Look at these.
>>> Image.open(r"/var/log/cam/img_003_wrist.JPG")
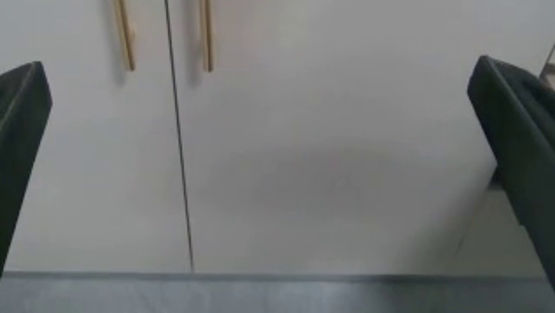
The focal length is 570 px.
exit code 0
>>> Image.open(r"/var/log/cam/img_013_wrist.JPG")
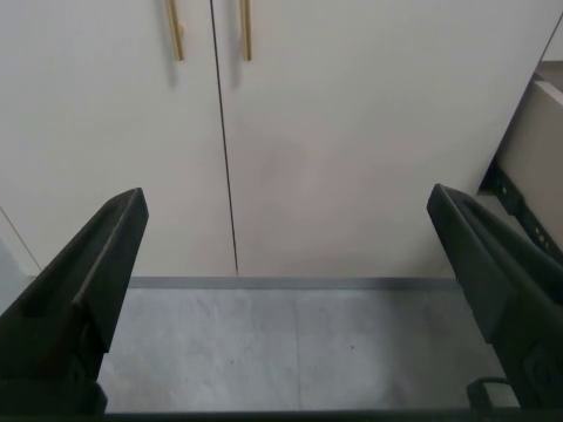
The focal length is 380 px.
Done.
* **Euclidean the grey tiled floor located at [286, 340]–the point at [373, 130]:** 46.5 centimeters
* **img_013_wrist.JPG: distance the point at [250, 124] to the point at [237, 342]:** 46.5 centimeters
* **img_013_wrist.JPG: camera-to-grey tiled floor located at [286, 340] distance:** 79.2 centimeters
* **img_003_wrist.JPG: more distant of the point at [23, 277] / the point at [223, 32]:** the point at [23, 277]
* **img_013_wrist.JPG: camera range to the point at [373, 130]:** 56.1 centimeters
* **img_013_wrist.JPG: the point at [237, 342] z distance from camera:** 78.5 centimeters
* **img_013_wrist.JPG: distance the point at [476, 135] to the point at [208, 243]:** 47.6 centimeters
